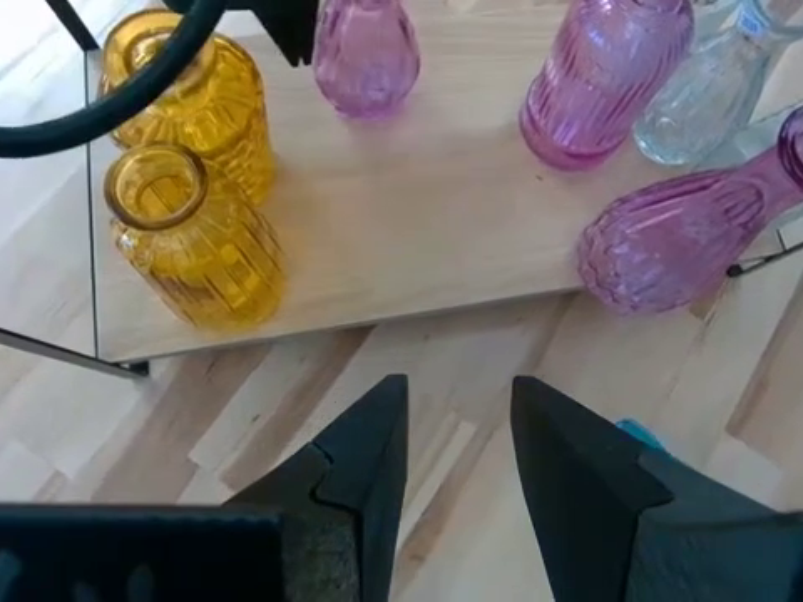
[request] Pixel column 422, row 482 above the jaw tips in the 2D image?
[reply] no
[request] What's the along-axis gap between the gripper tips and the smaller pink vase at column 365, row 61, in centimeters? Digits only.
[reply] 21.3
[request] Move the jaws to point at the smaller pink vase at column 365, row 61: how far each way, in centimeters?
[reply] left by 3.9 and up by 8.0
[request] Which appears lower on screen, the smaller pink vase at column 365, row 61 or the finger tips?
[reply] the finger tips
